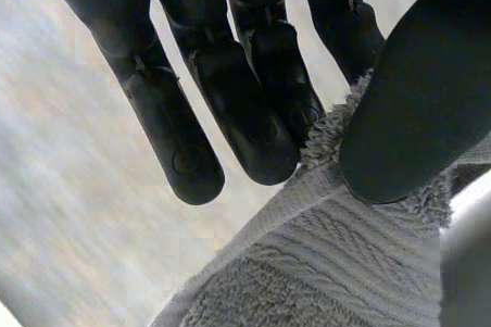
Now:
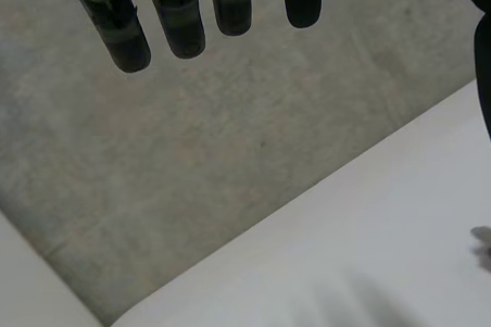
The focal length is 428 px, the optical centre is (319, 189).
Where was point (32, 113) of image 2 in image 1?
[42, 195]
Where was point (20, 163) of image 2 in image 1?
[27, 249]
